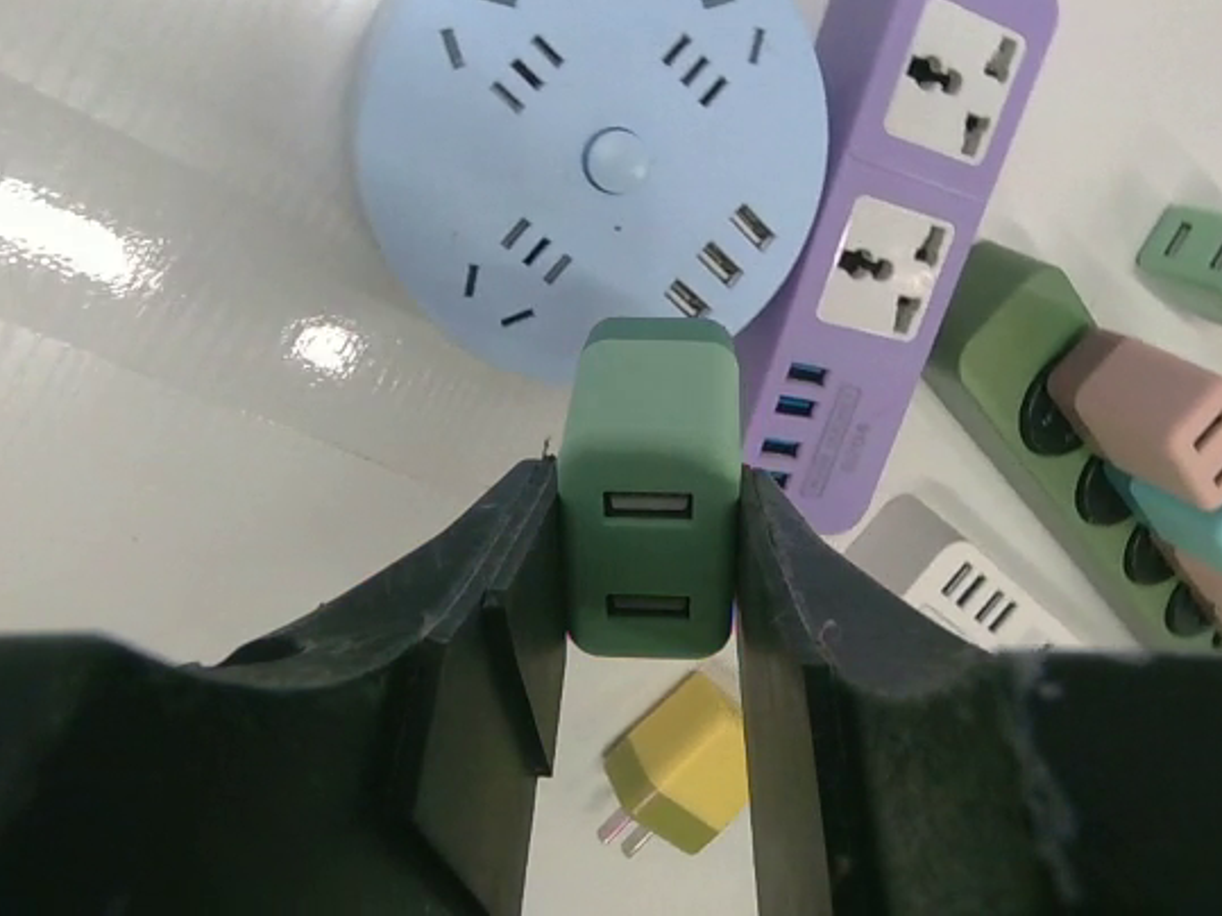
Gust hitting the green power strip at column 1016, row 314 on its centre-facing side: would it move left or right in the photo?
right
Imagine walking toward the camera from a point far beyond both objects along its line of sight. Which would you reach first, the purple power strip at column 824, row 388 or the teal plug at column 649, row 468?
the purple power strip
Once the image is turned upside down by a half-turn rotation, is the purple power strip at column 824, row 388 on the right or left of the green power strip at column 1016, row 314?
right
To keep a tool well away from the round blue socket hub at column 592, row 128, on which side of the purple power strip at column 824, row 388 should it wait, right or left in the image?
right
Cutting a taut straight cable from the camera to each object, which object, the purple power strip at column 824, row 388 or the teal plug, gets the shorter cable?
the teal plug
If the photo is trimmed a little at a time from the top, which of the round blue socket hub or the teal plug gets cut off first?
the round blue socket hub
